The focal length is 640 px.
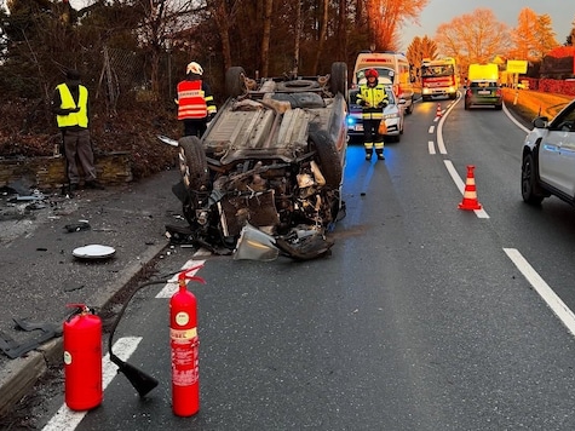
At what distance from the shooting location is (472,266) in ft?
21.7

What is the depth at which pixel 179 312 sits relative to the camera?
3.44 m

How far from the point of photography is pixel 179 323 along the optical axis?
3.46 m

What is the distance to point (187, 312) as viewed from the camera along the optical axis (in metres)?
3.44

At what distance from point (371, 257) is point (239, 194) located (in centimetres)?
170

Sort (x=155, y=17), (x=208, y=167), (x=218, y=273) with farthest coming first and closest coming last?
1. (x=155, y=17)
2. (x=208, y=167)
3. (x=218, y=273)

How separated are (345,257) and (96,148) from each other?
6736 millimetres

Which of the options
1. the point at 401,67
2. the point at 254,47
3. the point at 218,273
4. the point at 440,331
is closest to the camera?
the point at 440,331

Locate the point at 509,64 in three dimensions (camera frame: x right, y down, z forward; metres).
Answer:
(16.89, -11.49, 49.15)

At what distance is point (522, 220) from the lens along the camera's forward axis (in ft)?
28.7

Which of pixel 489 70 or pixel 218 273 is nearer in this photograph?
pixel 218 273

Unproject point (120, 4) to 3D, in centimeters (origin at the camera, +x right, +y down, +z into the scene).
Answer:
(-444, -561, 1703)

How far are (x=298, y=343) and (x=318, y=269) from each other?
6.57 feet

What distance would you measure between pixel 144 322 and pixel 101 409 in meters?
1.51

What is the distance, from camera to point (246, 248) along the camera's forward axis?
23.3 feet

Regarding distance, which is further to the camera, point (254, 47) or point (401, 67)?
point (401, 67)

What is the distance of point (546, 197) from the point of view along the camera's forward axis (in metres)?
10.1

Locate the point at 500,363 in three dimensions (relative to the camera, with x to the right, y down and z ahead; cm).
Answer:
(142, 99, 431)

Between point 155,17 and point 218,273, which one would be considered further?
point 155,17

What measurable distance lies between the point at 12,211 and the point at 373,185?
239 inches

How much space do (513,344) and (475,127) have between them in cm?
2032

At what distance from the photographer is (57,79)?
45.2 feet

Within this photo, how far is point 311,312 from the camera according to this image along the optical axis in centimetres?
533
